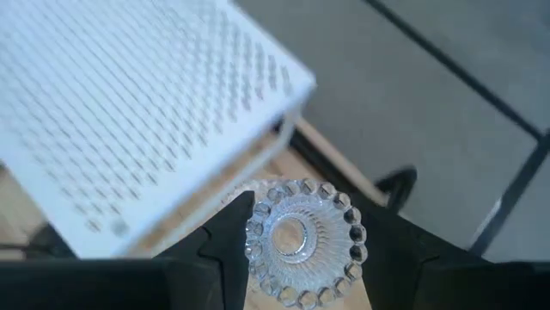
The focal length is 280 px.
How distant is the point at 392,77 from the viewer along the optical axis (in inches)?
60.56

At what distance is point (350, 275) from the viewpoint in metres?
0.09

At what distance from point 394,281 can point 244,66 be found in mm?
209

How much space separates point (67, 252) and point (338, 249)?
33.4 centimetres

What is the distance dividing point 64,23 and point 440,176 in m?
1.53

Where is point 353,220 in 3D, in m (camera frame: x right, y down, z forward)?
(0.026, 0.021, 0.094)

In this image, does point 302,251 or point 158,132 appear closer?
point 302,251

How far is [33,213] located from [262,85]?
313 millimetres

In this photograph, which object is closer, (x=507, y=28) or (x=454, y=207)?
(x=454, y=207)

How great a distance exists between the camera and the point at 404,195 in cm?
35.0

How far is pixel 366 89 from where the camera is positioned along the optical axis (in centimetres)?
148.4

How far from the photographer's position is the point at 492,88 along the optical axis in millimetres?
1629

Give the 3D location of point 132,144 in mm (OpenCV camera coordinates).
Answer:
(-107, -9, 206)

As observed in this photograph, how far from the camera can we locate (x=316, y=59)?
1.50m

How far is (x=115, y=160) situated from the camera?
200mm

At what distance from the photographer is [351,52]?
5.094ft

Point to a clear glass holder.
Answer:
(302, 238)

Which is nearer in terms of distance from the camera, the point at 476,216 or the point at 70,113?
the point at 70,113
